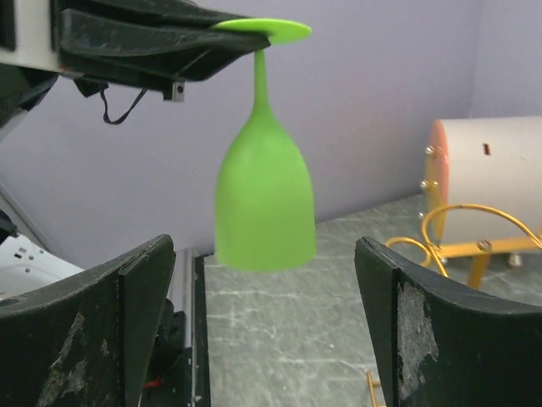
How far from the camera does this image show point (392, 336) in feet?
0.34

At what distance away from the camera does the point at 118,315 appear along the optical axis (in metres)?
0.10

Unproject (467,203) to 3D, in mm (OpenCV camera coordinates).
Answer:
(298, 3, 517)

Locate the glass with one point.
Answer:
(264, 203)

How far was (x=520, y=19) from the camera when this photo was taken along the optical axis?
1.955ft

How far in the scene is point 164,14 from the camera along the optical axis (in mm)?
207

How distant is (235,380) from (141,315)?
50.0 centimetres

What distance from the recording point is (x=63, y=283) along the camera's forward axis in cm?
8.9

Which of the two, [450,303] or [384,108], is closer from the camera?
[450,303]

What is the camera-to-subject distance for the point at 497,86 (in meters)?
0.68

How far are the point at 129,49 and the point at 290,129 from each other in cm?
52.2

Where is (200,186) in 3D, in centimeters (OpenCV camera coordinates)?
(-17.1, -3.3, 74.1)

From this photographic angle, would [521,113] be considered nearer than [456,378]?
No

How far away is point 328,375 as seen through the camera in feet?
1.70

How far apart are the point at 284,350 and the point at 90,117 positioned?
55.1 centimetres

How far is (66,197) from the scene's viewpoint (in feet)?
2.27

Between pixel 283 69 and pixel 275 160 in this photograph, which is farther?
pixel 283 69
